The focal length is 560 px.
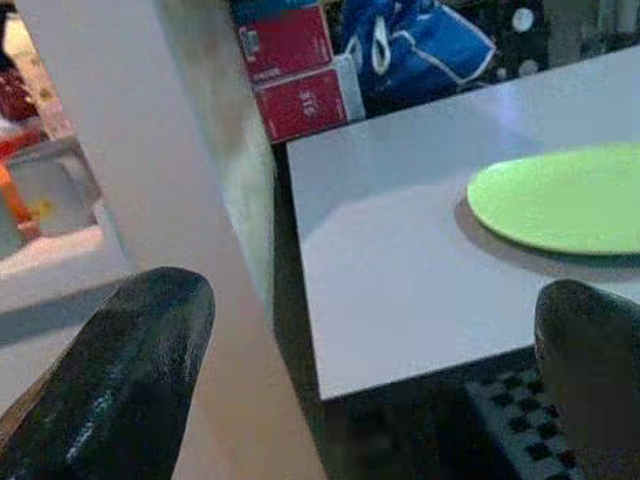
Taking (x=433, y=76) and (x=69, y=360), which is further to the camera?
(x=433, y=76)

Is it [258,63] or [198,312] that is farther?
[258,63]

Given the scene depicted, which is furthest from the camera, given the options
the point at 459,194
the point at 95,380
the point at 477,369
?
the point at 459,194

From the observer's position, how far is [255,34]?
937 millimetres

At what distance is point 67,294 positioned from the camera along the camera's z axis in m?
0.485

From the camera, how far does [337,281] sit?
458 millimetres

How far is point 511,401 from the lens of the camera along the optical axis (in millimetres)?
898

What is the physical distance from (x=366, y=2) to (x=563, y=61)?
17.35 inches

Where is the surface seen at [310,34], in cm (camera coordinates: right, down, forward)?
(-1.5, -34.3, 94.4)

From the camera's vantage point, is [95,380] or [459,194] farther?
[459,194]

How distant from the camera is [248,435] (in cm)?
55.8

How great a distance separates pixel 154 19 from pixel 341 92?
615 millimetres

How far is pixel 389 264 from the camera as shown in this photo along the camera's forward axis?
464 mm

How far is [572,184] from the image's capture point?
489mm

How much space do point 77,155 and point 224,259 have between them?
0.595 ft

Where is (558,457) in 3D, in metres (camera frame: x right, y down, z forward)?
(0.340, 0.309, 0.783)

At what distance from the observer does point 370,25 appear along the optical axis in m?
1.011

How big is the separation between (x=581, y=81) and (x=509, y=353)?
64.0 cm

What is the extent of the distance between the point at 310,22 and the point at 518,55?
540 mm

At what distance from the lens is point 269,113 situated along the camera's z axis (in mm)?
980

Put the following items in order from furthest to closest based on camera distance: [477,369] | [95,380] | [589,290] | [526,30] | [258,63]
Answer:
1. [526,30]
2. [258,63]
3. [477,369]
4. [589,290]
5. [95,380]

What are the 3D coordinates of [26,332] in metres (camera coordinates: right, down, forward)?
(-0.263, 0.083, 0.506)

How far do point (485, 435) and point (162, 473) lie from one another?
34.73 inches
